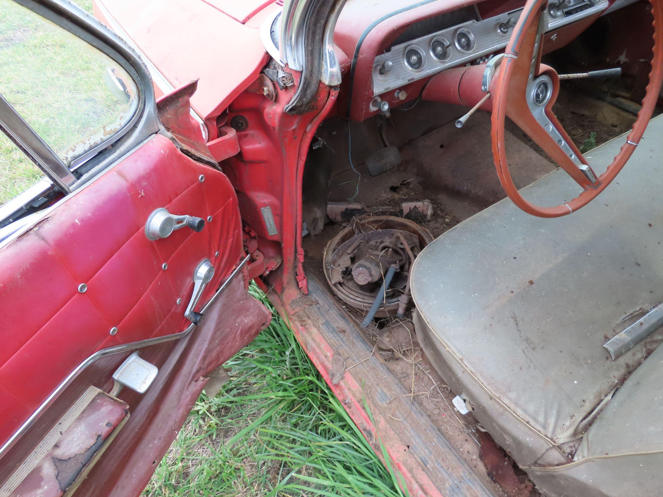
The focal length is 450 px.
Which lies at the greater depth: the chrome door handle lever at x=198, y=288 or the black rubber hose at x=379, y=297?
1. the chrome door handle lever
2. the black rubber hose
2. the black rubber hose
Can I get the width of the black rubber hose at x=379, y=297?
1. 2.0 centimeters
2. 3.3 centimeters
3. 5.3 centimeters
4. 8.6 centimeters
1. 2.0 centimeters
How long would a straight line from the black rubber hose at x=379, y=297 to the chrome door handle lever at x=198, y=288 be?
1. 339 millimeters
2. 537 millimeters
2. 537 millimeters
